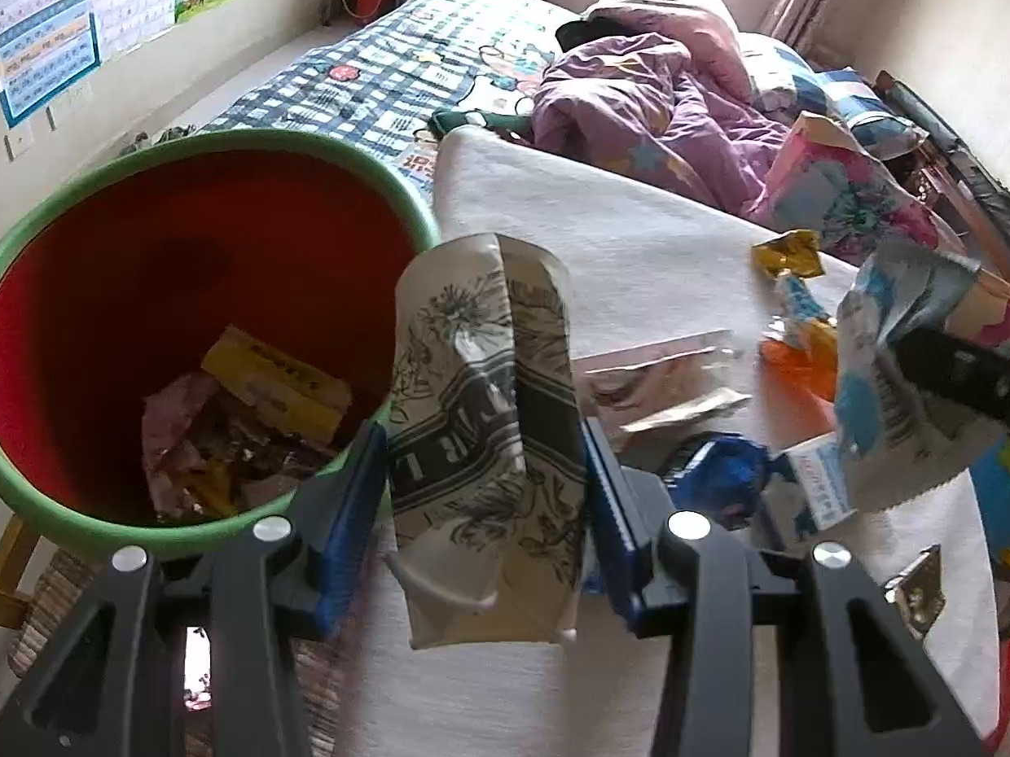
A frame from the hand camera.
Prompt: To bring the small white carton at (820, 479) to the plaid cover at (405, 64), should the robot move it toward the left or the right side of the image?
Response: Left.

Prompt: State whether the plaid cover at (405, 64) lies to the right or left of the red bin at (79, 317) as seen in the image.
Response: Right.

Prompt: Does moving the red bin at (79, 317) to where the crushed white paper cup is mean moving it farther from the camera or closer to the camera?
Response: Closer.

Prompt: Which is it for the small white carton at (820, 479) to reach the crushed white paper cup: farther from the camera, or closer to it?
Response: Closer.

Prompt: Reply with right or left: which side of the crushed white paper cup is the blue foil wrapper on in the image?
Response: Right.

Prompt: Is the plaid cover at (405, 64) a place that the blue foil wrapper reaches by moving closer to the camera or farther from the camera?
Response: Farther.

